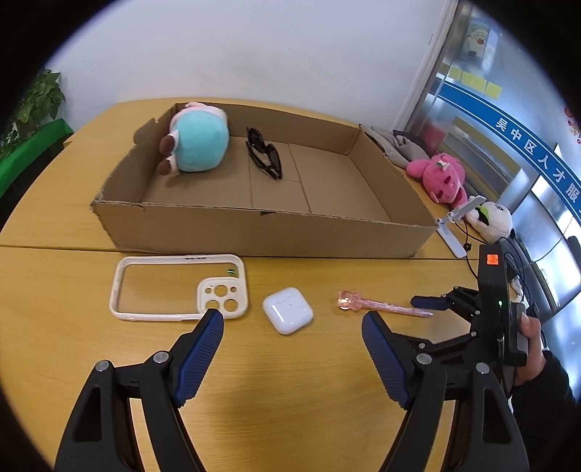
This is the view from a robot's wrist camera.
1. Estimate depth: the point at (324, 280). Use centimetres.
27.2 cm
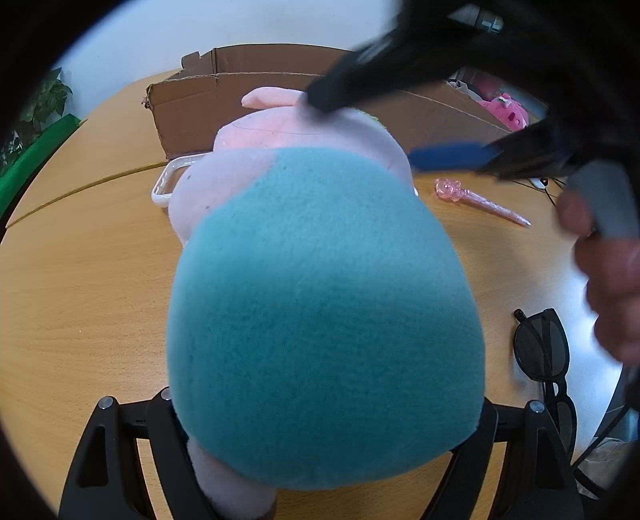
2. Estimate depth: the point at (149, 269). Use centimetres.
13.9 cm
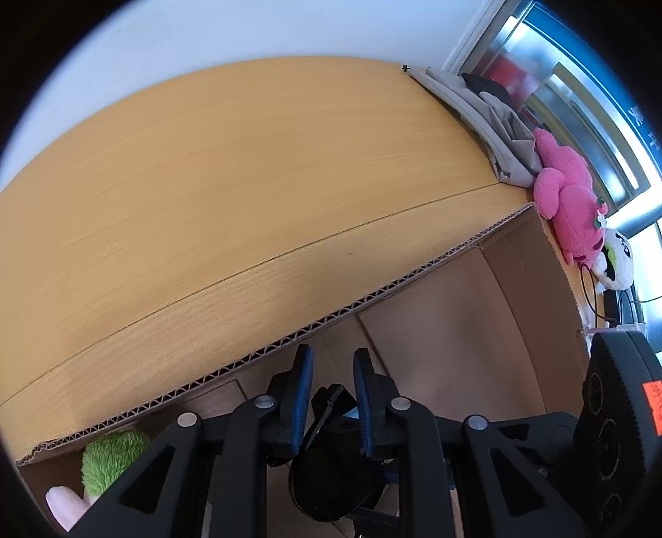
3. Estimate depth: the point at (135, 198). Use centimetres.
18.2 cm
